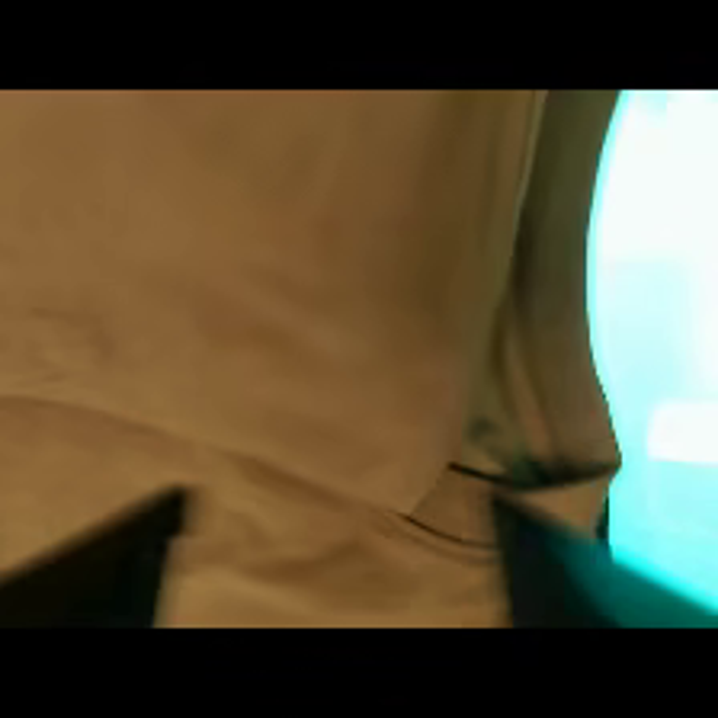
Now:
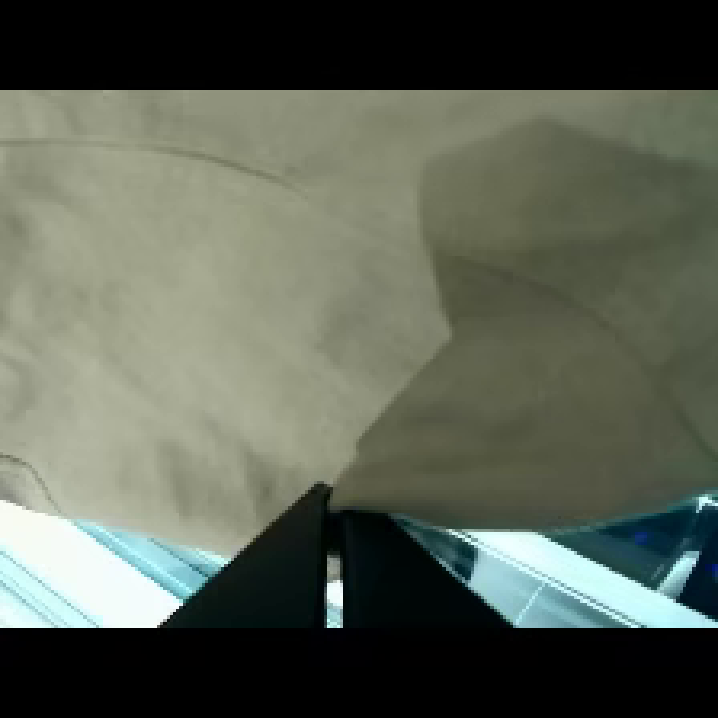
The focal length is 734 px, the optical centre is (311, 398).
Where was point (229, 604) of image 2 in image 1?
on the gripper
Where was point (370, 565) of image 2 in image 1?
on the gripper
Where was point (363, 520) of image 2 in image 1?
on the gripper
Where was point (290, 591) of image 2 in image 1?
on the gripper
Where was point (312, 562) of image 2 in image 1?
on the gripper
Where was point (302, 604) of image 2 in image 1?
on the gripper
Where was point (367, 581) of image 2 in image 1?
on the gripper
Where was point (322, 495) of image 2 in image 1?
on the gripper
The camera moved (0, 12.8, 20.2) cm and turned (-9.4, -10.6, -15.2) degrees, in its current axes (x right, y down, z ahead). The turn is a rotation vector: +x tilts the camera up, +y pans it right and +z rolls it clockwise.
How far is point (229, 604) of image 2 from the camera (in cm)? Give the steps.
Match in image 1: it moves with the camera, so can't triangulate
Estimated depth ≈ 10.9 cm
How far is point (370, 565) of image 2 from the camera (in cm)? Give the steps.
Match in image 1: it moves with the camera, so can't triangulate
Estimated depth ≈ 12.2 cm
